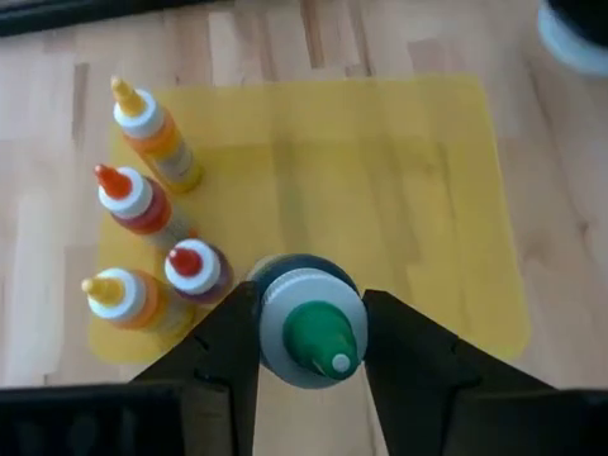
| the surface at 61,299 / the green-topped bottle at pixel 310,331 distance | 0.29 meters |
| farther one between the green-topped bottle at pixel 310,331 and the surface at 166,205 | The surface at 166,205 |
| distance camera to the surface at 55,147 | 0.35 meters |
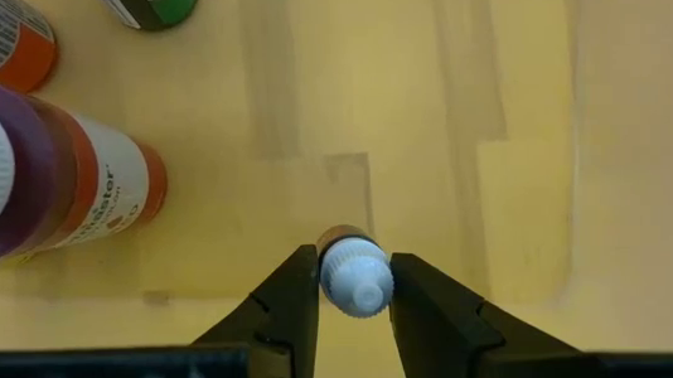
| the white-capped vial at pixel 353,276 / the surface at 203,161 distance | 0.09 meters |
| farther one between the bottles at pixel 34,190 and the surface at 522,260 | The surface at 522,260 |
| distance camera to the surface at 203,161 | 0.15 meters |
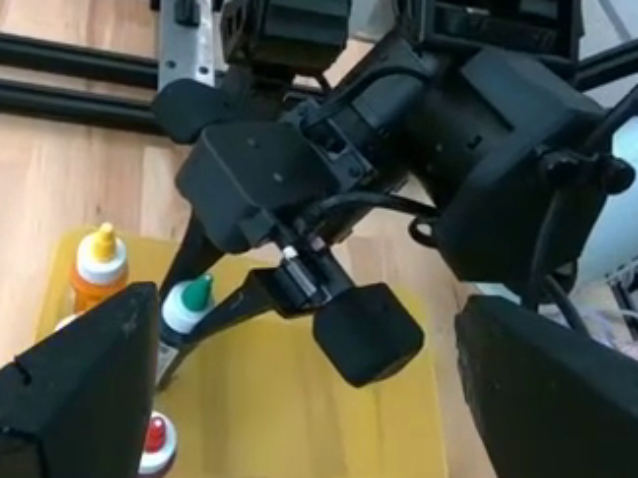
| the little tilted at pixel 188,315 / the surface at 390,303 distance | 0.11 meters |
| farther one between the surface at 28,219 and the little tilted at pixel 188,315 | The surface at 28,219 |
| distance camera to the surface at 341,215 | 0.31 meters |
